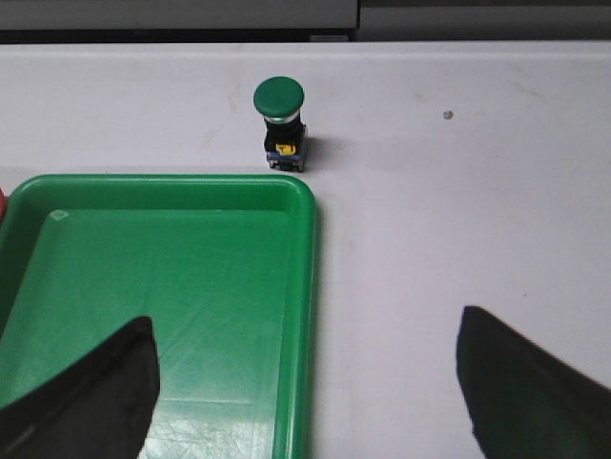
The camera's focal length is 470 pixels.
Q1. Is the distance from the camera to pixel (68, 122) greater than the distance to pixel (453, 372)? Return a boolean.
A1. true

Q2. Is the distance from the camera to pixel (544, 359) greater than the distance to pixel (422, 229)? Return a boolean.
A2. false

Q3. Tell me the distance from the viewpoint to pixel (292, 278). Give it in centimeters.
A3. 34 centimeters

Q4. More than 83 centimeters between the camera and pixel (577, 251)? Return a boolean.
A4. false

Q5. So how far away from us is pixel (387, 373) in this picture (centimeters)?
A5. 32 centimeters

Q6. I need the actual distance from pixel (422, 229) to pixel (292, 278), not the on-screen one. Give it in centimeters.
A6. 11 centimeters

